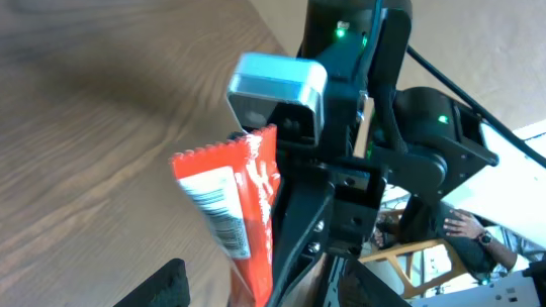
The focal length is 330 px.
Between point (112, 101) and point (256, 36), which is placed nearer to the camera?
point (112, 101)

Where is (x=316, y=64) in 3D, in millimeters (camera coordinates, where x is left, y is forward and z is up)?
(-19, 144, 39)

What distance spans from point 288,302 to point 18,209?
425 mm

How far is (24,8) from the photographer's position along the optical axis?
41.3cm

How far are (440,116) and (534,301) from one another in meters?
0.26

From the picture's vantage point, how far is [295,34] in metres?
0.87

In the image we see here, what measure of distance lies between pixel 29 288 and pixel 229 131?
0.39 metres

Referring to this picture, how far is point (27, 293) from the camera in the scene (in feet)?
1.02

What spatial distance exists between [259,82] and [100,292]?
1.121 feet

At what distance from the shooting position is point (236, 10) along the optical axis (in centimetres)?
79.4

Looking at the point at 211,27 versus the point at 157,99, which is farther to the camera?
the point at 211,27

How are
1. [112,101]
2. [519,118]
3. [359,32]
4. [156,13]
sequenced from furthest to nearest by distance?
[519,118] → [156,13] → [112,101] → [359,32]

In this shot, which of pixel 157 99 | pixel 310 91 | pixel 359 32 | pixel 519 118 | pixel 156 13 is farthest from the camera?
pixel 519 118

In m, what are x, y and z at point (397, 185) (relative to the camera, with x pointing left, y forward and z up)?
(-0.088, 0.235, -0.023)

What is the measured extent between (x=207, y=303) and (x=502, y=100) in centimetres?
77.5

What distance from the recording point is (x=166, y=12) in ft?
2.00

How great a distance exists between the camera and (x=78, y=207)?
37.3 cm

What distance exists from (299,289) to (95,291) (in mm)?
358

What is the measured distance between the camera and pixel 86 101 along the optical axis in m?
0.43

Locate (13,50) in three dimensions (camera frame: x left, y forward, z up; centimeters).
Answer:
(31.3, 38.5, 12.4)

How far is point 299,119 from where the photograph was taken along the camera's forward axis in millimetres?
148

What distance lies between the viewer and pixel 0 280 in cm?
29.9

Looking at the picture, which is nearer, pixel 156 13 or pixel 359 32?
pixel 359 32
